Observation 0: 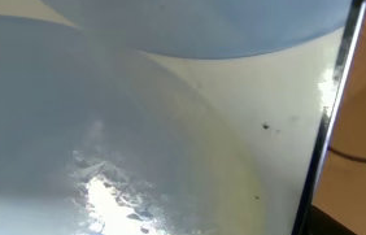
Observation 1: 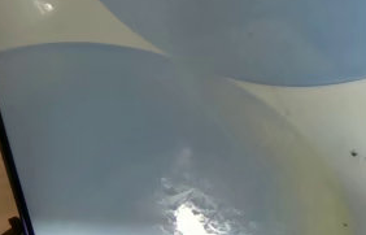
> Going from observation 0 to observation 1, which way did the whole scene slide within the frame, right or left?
right
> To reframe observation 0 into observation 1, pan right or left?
left
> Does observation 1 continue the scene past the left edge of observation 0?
yes
